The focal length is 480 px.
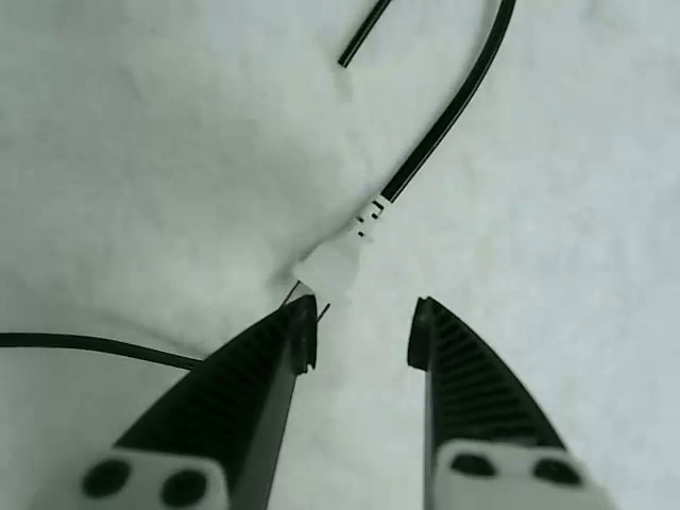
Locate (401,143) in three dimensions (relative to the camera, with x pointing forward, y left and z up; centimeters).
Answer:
(15.5, -2.2, 3.4)

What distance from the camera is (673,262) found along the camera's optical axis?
0.527 feet

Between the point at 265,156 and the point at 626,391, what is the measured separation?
0.153m

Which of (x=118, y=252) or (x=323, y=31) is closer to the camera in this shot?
(x=323, y=31)

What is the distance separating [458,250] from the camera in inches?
6.45

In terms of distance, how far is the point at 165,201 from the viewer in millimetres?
167

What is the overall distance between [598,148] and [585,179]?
0.010 m

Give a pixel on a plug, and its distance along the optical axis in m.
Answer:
(335,267), 0.168 m

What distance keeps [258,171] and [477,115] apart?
7.2 centimetres

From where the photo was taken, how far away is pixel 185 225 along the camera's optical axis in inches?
6.63

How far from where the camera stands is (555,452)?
0.080 meters

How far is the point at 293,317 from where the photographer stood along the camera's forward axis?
0.125m

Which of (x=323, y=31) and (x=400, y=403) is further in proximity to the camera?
(x=400, y=403)

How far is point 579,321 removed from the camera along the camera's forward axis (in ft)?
0.552

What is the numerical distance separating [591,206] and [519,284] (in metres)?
0.034

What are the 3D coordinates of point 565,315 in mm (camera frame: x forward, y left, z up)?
(168, -80, -23)

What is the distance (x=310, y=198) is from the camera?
0.531 ft

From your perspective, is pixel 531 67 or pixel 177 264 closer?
pixel 531 67
